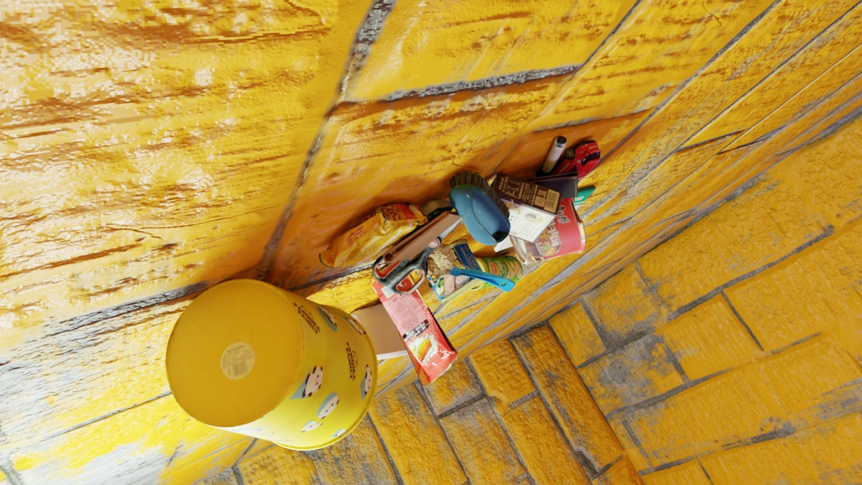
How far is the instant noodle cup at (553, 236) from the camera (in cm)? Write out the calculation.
Opposite edges: (515, 249), (582, 222)
Actual size across the view: about 13.0 cm
Size in pixels = sqrt((582 - 515)^2 + (249 - 222)^2) = 72 px
Focal length: about 620 px
Distance = focal length * actual size / size in pixels = 620 * 13.0 / 72 = 111.9 cm
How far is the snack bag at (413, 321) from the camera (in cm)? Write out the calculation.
Opposite edges: (375, 280), (427, 384)
Actual size across the view: about 20.3 cm
Size in pixels = sqrt((427 - 375)^2 + (384 - 280)^2) = 116 px
Distance = focal length * actual size / size in pixels = 620 * 20.3 / 116 = 108.5 cm
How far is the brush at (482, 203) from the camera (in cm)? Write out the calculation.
Opposite edges: (458, 173), (502, 240)
Actual size across the view: about 11.5 cm
Size in pixels = sqrt((502 - 458)^2 + (240 - 173)^2) = 80 px
Distance = focal length * actual size / size in pixels = 620 * 11.5 / 80 = 89.1 cm
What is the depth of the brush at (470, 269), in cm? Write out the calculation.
Opposite edges: (425, 265), (515, 283)
Actual size across the view: about 16.0 cm
Size in pixels = sqrt((515 - 425)^2 + (283 - 265)^2) = 92 px
Distance = focal length * actual size / size in pixels = 620 * 16.0 / 92 = 107.8 cm
